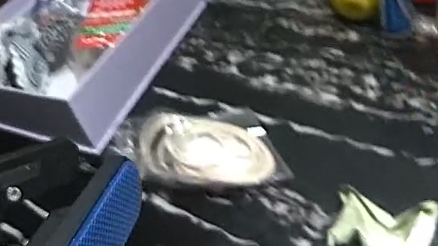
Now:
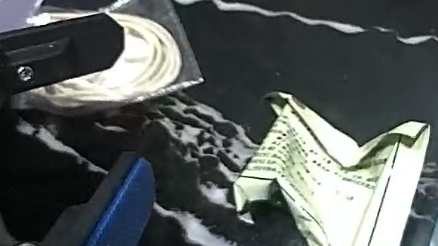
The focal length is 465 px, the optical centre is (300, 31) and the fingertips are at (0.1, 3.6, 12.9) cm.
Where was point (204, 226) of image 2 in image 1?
out of view
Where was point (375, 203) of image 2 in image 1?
out of view
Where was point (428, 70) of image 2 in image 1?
[433, 179]
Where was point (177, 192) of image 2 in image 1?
[274, 242]
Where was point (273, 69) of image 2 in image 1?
[335, 172]
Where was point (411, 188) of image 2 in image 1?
[427, 240]
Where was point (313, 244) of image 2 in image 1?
out of view
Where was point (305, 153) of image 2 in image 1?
[364, 219]
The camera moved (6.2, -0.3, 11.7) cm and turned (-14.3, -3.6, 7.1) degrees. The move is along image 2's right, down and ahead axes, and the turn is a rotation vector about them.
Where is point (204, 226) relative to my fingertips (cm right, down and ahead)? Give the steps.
Match in image 1: out of view, so can't triangulate
Depth: about 15.7 cm
Right of the camera: about -3.5 cm
Down from the camera: about 7.1 cm
Offset = (right, down, depth) - fingertips = (-3.5, 7.1, 15.7) - (0.1, 3.6, 12.9) = (-3.6, 3.5, 2.8) cm
Would closing now pinch that exact spot? no
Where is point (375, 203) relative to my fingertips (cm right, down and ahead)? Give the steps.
Match in image 1: out of view, so can't triangulate
Depth: about 12.5 cm
Right of the camera: about 2.1 cm
Down from the camera: about 4.9 cm
Offset = (right, down, depth) - fingertips = (2.1, 4.9, 12.5) - (0.1, 3.6, 12.9) = (2.0, 1.3, -0.4) cm
Would closing now pinch that exact spot? maybe
